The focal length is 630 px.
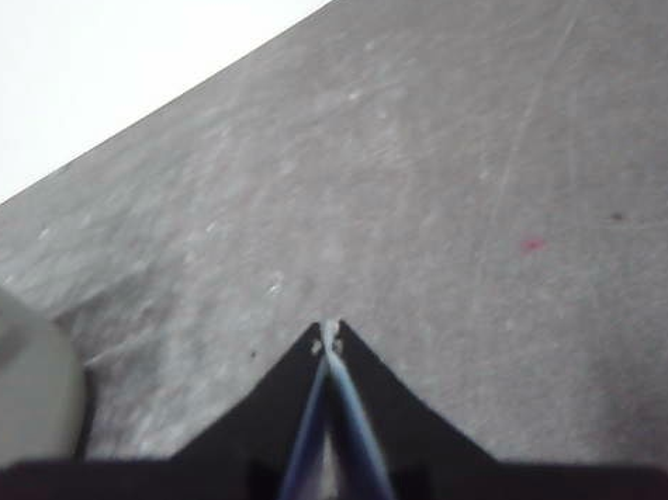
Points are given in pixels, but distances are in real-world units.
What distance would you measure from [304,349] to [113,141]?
78.7 centimetres

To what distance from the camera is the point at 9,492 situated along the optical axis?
0.05 meters

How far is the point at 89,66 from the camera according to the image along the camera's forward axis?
2.593ft

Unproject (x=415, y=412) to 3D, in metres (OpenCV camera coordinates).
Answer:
(0.012, 0.023, 0.092)

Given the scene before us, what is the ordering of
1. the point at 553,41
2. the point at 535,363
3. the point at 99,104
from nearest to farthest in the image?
the point at 535,363 < the point at 553,41 < the point at 99,104

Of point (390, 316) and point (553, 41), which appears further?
point (553, 41)

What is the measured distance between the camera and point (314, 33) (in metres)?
0.68

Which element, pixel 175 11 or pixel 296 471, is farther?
pixel 175 11

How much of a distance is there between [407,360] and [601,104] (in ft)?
0.56

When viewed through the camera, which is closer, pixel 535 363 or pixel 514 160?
pixel 535 363

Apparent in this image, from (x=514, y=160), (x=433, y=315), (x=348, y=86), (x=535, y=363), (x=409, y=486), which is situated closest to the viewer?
(x=409, y=486)

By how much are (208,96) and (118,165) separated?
0.13m

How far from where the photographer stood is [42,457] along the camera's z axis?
32.5 centimetres

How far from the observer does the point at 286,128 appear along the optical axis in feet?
1.77

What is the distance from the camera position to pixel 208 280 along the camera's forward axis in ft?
1.41

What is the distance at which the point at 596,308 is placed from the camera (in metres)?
0.25

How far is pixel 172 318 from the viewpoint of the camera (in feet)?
1.39

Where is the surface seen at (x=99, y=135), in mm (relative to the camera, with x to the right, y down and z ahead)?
(-320, -157, 857)

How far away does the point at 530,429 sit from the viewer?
230 mm

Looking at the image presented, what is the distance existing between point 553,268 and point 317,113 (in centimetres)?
30.0

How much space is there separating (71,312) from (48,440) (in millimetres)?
205

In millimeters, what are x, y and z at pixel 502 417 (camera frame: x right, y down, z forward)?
(62, 62, 239)

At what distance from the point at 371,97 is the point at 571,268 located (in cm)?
26.2
